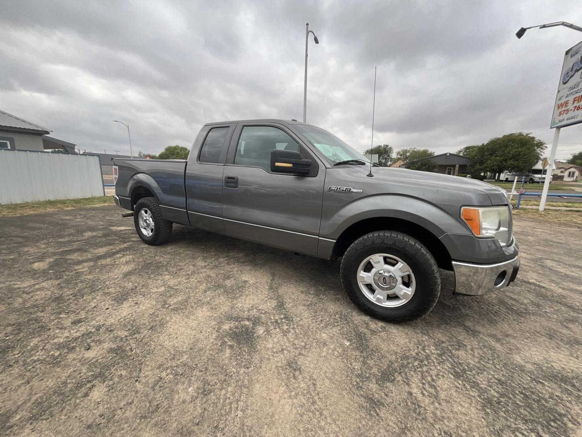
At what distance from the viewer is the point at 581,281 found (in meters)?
3.13

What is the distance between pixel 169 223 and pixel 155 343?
2424 millimetres

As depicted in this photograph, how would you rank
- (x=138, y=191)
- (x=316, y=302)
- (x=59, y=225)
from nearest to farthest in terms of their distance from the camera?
(x=316, y=302) < (x=138, y=191) < (x=59, y=225)

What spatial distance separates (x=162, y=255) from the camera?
11.9 ft

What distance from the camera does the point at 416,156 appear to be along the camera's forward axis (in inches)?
2958

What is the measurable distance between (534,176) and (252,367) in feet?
224

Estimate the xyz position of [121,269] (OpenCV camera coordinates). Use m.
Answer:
(-2.13, 0.64, 3.10)

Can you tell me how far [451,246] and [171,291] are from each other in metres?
2.66

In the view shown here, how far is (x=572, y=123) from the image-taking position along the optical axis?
855 centimetres

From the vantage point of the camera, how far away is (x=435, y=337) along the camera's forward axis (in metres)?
2.03

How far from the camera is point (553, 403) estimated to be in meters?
1.47

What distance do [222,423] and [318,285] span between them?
1.74 meters

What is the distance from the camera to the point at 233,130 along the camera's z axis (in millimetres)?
3215

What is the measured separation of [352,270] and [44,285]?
3.23 meters

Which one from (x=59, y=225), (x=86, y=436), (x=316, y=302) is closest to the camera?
(x=86, y=436)

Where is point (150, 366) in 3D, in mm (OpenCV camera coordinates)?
(-940, 989, 1651)

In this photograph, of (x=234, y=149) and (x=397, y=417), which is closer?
(x=397, y=417)

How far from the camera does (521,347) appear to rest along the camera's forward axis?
1.94 meters

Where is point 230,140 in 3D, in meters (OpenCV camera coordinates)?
(-0.78, -1.01, 3.18)

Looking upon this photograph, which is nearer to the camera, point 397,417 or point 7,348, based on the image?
point 397,417

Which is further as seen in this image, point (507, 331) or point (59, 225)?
point (59, 225)

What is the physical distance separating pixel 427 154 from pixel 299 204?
3225 inches

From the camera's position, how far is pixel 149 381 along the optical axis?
5.03 ft
